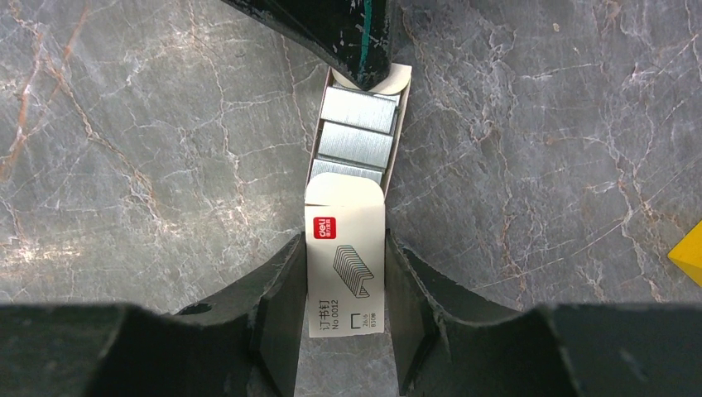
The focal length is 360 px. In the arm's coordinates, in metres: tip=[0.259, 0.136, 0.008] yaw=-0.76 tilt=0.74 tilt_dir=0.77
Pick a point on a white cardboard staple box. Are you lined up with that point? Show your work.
White cardboard staple box: pixel (344, 198)
Spot straight below the gripper: (345, 239)
Error right in the image ≈ 0.000 m
Error up in the image ≈ 0.019 m
Image right, in the arm's axes = (cos(yaw), sin(yaw)) = (cos(-0.76), sin(-0.76)) = (0.725, -0.689)
Image up, in the arm's axes = (-sin(yaw), cos(yaw)) = (0.689, 0.725)
Move = error right · image right + error up · image up = 0.000 · (0.725, -0.689) + 0.019 · (0.689, 0.725) = (0.013, 0.014) m
Goal = tip + move = (0.259, 0.136) + (0.013, 0.014) = (0.272, 0.150) m
Distance to move = √(0.013² + 0.014²) = 0.019 m
Lined up (within 0.02 m)? 0.019 < 0.02, so yes
